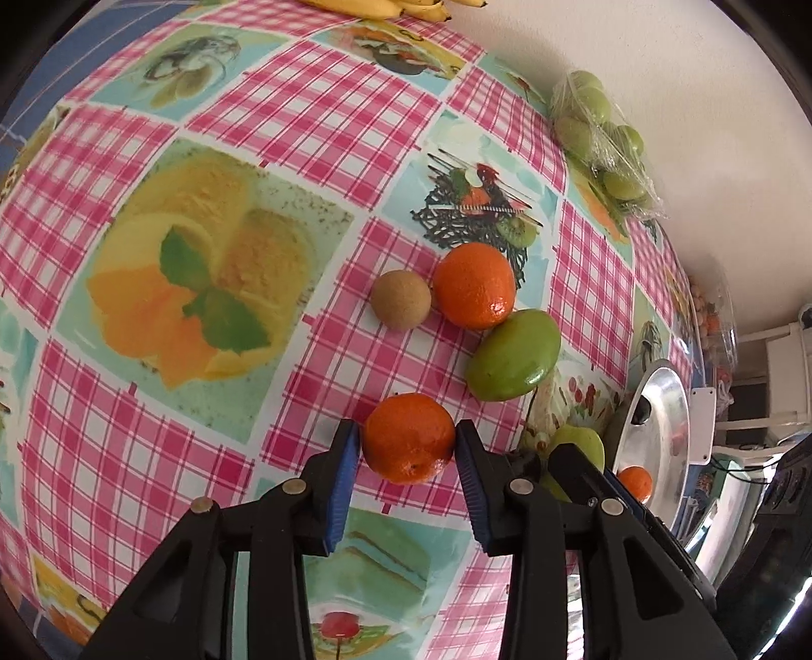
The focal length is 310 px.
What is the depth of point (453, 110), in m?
0.177
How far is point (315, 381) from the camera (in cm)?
12.3
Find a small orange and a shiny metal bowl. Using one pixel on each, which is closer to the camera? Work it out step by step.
Small orange: pixel (407, 438), depth ~ 10.6 cm
Shiny metal bowl: pixel (655, 443), depth ~ 24.7 cm
Compare the depths: 10.6 < 24.7
Answer: small orange
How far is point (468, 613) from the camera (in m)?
0.137
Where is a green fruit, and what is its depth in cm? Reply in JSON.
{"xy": [514, 358], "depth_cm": 13.1}
